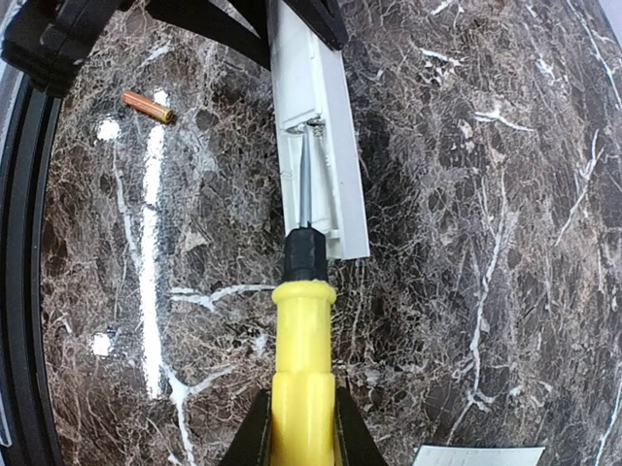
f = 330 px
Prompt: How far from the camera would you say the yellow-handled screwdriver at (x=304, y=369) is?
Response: Relative to the camera, the yellow-handled screwdriver at (x=304, y=369) sits at a depth of 0.080 metres.

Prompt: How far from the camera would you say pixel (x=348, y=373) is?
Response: Relative to the camera, pixel (x=348, y=373) sits at a depth of 0.210 metres.

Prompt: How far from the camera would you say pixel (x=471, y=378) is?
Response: Relative to the camera, pixel (x=471, y=378) sits at a depth of 0.218 metres.

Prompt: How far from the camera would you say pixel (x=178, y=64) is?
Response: Relative to the camera, pixel (x=178, y=64) sits at a depth of 0.221 metres.

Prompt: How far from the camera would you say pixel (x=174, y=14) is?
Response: Relative to the camera, pixel (x=174, y=14) sits at a depth of 0.119 metres.

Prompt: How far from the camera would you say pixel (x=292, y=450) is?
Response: Relative to the camera, pixel (x=292, y=450) sits at a depth of 0.070 metres.

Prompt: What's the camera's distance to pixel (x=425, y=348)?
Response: Pixel (x=425, y=348) lies at roughly 0.217 metres from the camera.

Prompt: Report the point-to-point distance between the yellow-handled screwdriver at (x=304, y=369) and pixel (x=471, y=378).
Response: Measured in 3D, the distance from the yellow-handled screwdriver at (x=304, y=369) to pixel (x=471, y=378) is 0.205 metres.

